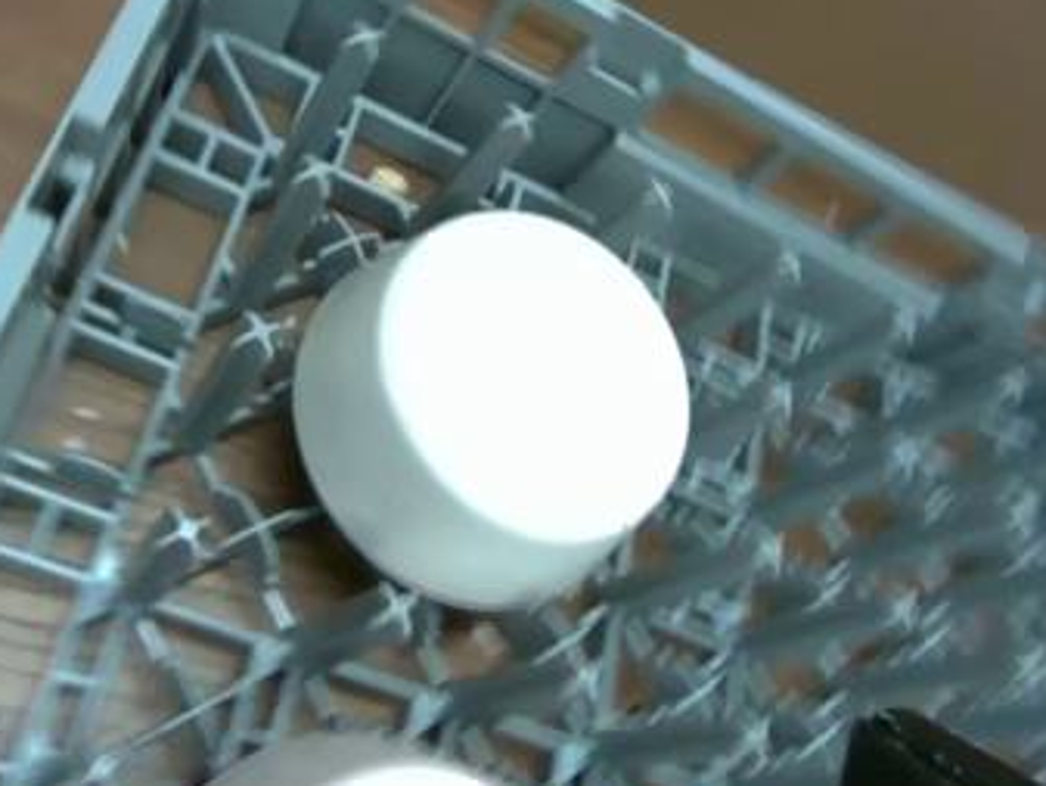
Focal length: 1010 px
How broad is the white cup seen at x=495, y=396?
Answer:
roughly 11.2 cm
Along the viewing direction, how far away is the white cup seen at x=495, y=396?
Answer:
Somewhere near 26.1 cm.
